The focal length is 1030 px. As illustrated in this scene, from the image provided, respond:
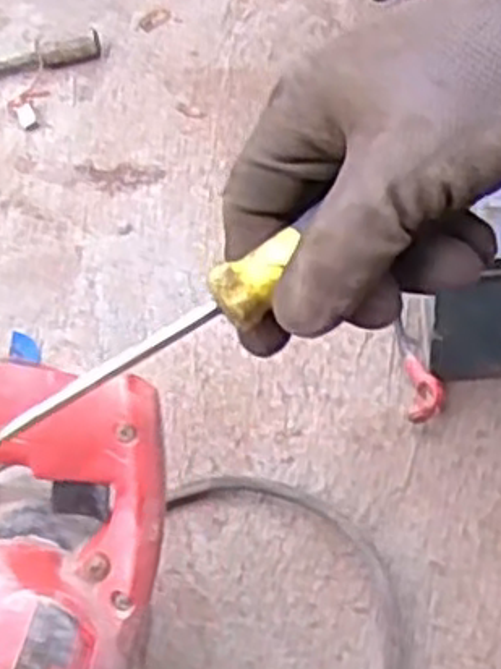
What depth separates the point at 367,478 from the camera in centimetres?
57.5

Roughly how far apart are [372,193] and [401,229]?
1.5 cm

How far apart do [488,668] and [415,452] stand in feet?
0.368

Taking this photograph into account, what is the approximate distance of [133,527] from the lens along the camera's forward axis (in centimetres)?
41.2

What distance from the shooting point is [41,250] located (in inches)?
26.21

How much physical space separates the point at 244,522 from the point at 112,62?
0.349 meters

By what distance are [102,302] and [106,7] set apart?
0.248 m

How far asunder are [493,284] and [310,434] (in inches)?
6.04

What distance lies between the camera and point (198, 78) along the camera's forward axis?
2.345 ft

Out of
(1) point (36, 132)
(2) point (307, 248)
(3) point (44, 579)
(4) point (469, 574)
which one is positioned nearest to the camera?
(2) point (307, 248)

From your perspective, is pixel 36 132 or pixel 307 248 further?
pixel 36 132

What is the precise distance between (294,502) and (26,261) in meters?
0.238

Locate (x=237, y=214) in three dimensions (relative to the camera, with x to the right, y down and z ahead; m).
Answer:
(-0.004, -0.040, 0.339)

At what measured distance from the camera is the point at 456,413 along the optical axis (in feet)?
1.909

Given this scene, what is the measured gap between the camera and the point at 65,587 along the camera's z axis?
41.6 centimetres

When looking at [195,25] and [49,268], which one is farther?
[195,25]

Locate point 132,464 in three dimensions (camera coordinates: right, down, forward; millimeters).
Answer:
(-46, 50, 406)

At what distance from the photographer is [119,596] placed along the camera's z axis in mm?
423

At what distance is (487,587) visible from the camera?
1.776 ft

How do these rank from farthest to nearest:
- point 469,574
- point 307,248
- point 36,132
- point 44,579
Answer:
1. point 36,132
2. point 469,574
3. point 44,579
4. point 307,248

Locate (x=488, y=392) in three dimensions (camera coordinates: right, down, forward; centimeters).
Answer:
(13.1, 3.1, 58.3)

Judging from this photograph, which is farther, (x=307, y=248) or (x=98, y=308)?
(x=98, y=308)

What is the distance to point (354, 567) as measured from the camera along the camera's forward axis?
0.551m
